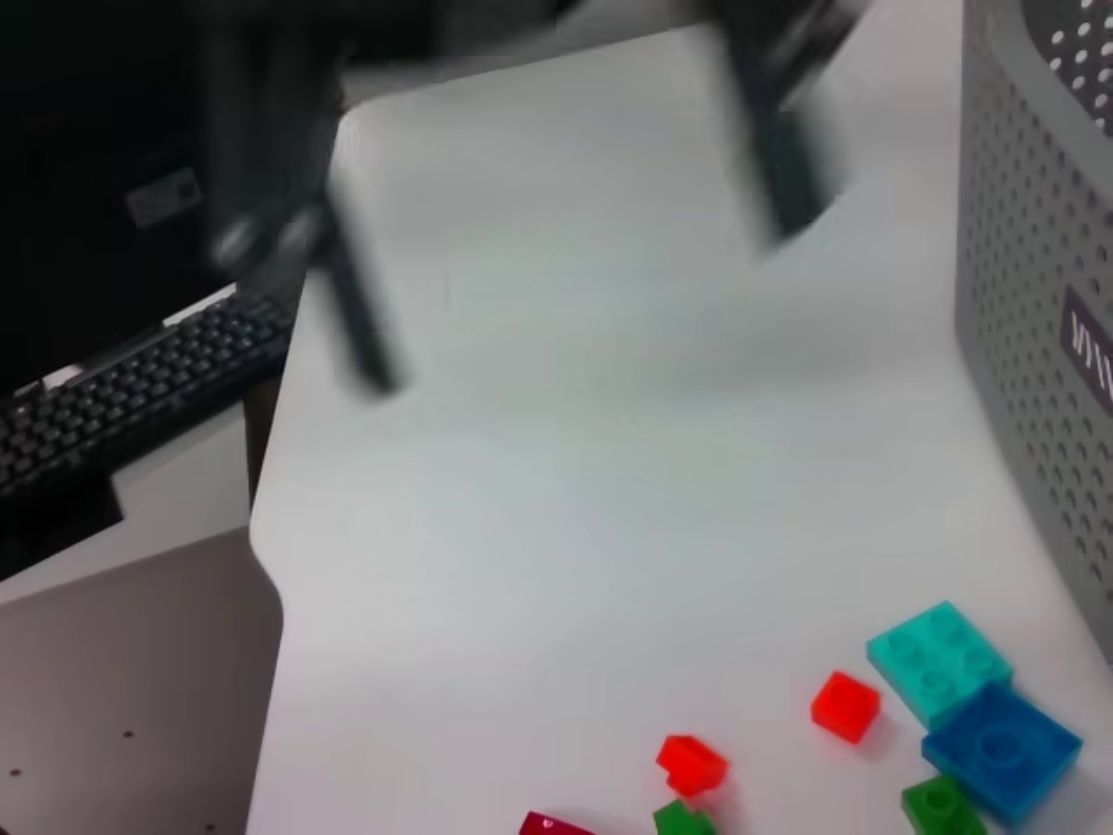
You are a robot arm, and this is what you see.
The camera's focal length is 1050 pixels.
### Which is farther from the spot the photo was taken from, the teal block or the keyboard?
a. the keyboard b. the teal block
a

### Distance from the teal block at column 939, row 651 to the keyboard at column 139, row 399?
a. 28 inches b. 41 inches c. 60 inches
a

